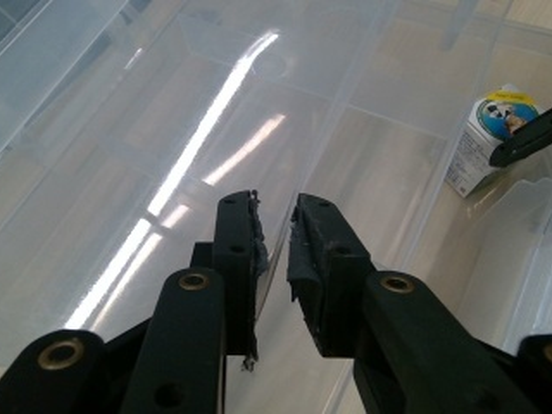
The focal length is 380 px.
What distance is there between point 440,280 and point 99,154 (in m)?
0.321

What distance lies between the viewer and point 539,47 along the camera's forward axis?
37.4 centimetres

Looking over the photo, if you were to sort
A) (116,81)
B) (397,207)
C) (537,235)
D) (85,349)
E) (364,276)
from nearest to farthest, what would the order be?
(85,349), (364,276), (537,235), (397,207), (116,81)

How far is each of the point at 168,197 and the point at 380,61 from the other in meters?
0.249

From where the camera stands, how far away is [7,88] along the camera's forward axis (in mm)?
359

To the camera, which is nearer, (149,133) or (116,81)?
(149,133)

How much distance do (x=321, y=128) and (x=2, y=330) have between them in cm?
32.3

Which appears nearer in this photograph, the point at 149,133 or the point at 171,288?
the point at 171,288

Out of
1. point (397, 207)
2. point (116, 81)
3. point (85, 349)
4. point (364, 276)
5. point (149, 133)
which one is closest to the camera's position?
point (85, 349)

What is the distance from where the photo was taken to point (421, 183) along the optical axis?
32.4cm

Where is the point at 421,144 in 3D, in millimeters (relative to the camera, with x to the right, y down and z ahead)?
(127, -55, 340)

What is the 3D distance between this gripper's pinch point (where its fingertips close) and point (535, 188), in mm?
178

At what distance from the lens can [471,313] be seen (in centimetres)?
26.0

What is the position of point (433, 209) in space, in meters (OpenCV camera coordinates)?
(0.126, 0.002, 0.313)

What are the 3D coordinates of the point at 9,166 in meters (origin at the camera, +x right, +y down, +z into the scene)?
(-0.266, -0.040, 0.349)

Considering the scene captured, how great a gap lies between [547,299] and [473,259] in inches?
4.38

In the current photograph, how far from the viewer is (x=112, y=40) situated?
41.2 cm

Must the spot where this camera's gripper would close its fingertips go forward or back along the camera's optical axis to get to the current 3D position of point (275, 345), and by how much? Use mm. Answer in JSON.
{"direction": "forward", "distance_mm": 162}

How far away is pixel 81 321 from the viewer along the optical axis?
28.6 cm

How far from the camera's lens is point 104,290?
0.974 feet

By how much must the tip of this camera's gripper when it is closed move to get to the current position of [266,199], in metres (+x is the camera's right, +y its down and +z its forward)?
(-0.009, -0.014, 0.214)

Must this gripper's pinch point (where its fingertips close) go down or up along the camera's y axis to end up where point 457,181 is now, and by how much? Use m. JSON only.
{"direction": "up", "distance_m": 0.027}

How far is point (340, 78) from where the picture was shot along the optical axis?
0.379 metres

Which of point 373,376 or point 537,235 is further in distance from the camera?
point 537,235

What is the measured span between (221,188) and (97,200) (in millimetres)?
116

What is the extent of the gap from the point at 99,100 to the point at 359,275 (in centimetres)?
38.5

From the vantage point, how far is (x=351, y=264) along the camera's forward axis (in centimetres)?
7.9
